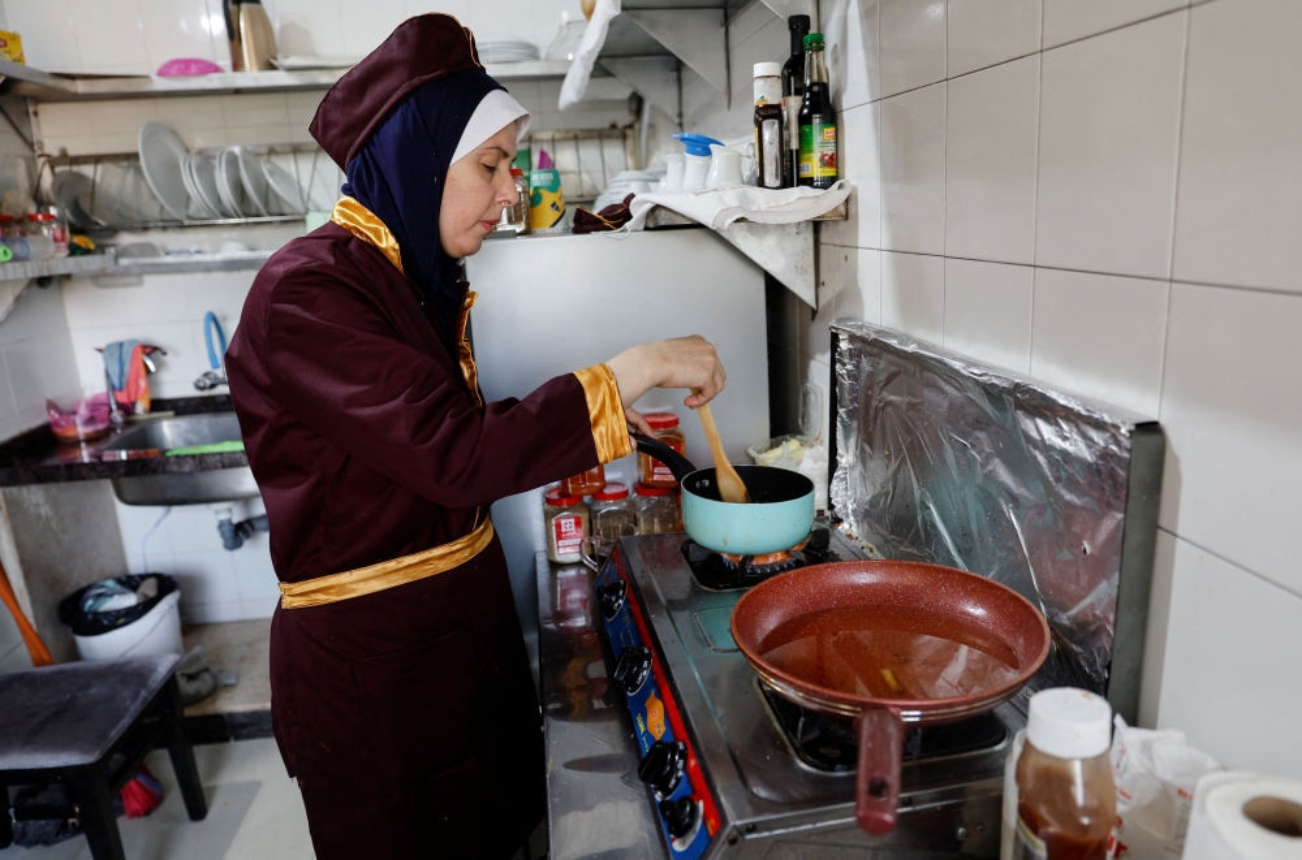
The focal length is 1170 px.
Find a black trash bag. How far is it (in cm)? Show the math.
Position in the image: (113, 614)
Endpoints: (63, 622), (176, 584)
Size in the image = sqrt((176 - 63)^2 + (622 - 584)^2) = 119 px
Physical size: about 26.7 cm
Distance = focal length * physical size / size in the image = 1170 * 26.7 / 119 = 262.5 cm
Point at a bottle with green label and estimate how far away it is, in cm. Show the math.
Position in the image: (817, 120)
Endpoints: (814, 33), (818, 188)
Size in the image = sqrt((818 - 814)^2 + (188 - 33)^2) = 155 px
Physical size: about 23.1 cm
Distance = focal length * physical size / size in the image = 1170 * 23.1 / 155 = 174.4 cm
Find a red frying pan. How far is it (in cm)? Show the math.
Position in the image: (888, 655)
Endpoints: (737, 644), (1042, 660)
Size in the image = sqrt((1042 - 737)^2 + (660 - 644)^2) = 305 px
Physical size: about 32.7 cm
Distance = focal length * physical size / size in the image = 1170 * 32.7 / 305 = 125.4 cm
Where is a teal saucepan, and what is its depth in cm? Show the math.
Position in the image: (740, 522)
Endpoints: (638, 449), (809, 530)
Size in the image = sqrt((809 - 638)^2 + (530 - 449)^2) = 189 px
Physical size: about 25.1 cm
Distance = focal length * physical size / size in the image = 1170 * 25.1 / 189 = 155.4 cm
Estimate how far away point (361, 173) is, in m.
1.495
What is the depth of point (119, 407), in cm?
289.6
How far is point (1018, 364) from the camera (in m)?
1.337
